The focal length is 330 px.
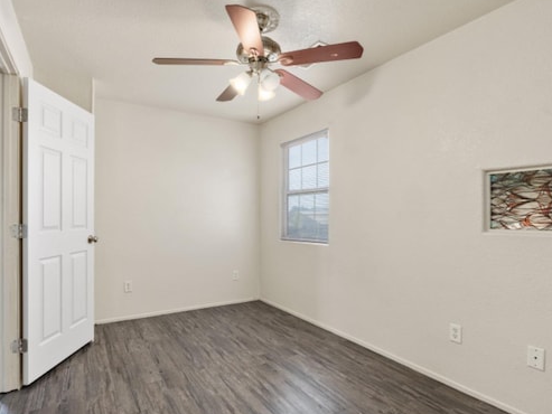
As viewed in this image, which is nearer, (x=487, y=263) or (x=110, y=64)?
(x=487, y=263)

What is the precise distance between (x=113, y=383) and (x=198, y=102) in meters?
2.77

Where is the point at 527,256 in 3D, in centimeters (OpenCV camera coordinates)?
(143, 29, 189)

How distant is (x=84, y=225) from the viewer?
2.76 m

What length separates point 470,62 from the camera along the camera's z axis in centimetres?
218

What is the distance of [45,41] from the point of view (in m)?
2.34

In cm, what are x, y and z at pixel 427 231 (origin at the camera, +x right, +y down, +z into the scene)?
(109, 18, 240)

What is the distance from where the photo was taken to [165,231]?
12.4 ft

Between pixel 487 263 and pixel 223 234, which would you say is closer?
pixel 487 263

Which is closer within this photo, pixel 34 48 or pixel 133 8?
pixel 133 8

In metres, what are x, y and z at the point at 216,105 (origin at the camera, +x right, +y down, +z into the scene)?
(-0.68, -1.14, 3.71)

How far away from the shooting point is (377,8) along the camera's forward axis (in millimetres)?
2029

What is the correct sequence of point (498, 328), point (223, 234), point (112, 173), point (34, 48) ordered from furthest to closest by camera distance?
point (223, 234), point (112, 173), point (34, 48), point (498, 328)

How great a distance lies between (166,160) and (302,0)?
8.05 ft

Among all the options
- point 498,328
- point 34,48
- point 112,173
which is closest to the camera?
point 498,328

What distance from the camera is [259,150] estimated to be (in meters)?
4.50

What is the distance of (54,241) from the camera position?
2405 millimetres

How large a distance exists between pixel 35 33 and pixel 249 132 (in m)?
2.56

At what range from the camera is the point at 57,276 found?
2.44 metres

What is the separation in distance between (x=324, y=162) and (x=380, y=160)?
2.77ft

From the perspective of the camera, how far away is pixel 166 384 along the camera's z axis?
2190 millimetres

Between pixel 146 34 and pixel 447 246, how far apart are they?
8.33 ft

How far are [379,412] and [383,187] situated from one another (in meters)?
1.64
